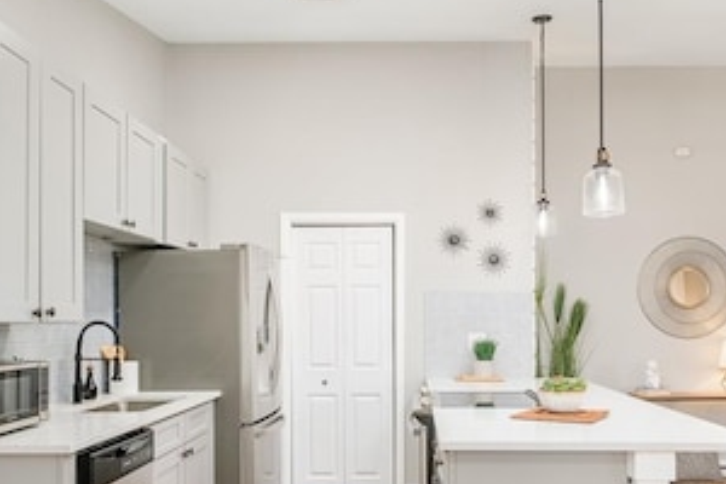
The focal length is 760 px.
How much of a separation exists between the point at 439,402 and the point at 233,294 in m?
1.39

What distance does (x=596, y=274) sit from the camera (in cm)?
608

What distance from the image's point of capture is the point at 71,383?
4062 millimetres

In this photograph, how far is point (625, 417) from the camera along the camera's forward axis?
2.89m

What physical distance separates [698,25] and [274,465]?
13.3 feet

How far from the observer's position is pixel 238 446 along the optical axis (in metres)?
4.34

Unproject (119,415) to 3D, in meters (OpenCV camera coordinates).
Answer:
(-1.04, 0.76, 3.29)

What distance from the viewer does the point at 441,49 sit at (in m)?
5.39

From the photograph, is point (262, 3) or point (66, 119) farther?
point (262, 3)

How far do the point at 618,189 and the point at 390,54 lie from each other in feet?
8.49

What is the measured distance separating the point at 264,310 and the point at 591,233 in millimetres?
2911

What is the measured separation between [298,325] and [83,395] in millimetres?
1698

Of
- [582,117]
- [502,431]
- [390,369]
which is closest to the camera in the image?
[502,431]

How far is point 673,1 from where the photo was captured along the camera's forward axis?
15.2 ft

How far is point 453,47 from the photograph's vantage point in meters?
5.39

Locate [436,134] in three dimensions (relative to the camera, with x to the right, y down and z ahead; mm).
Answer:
(527, -731, 5339)

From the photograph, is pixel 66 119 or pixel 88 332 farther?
pixel 88 332

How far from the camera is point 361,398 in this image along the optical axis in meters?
5.24

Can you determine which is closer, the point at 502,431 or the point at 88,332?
the point at 502,431

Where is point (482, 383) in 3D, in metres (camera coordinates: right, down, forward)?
(0.77, 0.90, 4.68)

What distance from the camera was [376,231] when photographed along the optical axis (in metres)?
5.36

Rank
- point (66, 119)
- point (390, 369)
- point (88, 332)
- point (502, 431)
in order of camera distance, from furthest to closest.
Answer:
point (390, 369), point (88, 332), point (66, 119), point (502, 431)

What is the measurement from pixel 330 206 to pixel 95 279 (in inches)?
66.1
